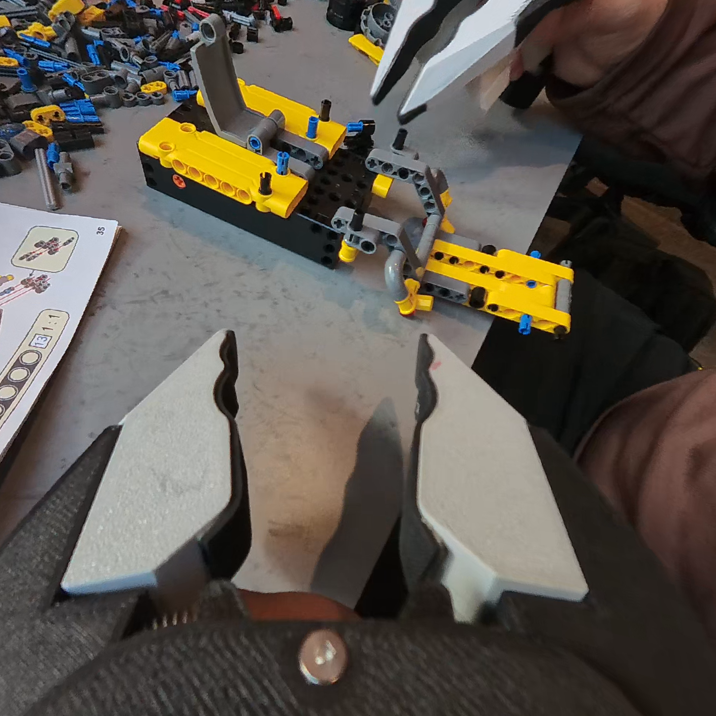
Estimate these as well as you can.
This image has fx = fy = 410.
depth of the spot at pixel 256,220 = 19.6 centimeters
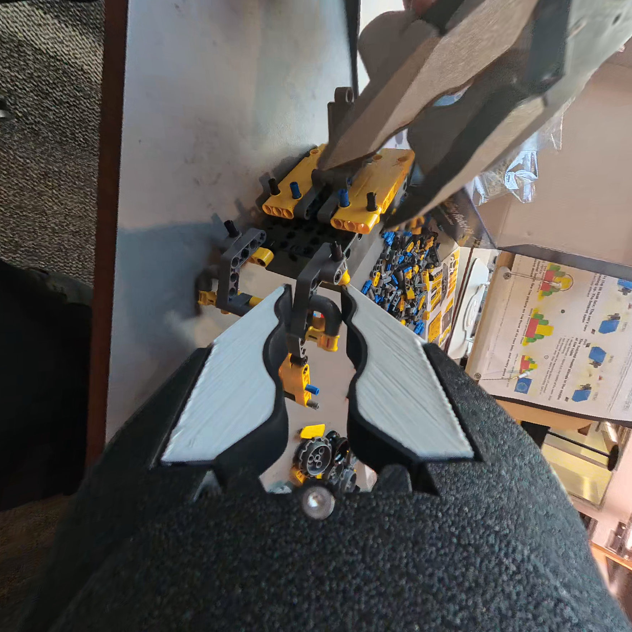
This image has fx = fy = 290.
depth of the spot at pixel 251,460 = 6.7 centimeters
